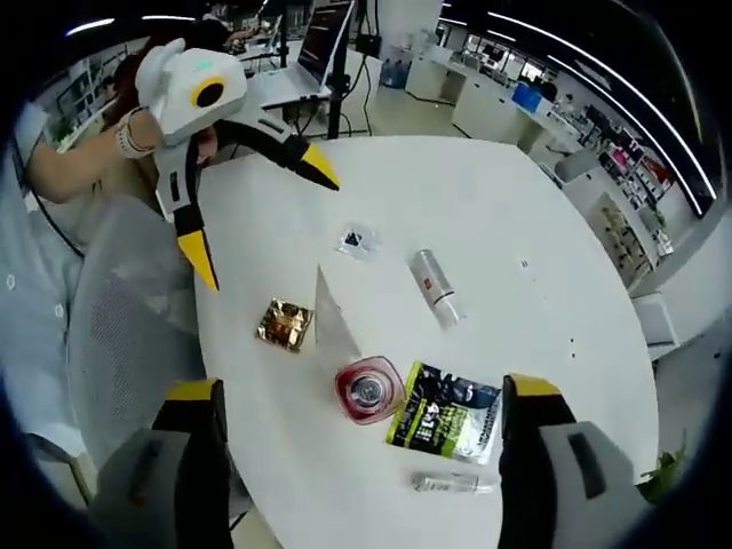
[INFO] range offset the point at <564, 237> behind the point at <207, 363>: 10.2 in
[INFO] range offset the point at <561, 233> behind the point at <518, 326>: 6.7 in
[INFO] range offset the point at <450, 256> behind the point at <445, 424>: 5.8 in
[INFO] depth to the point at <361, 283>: 13.8 in
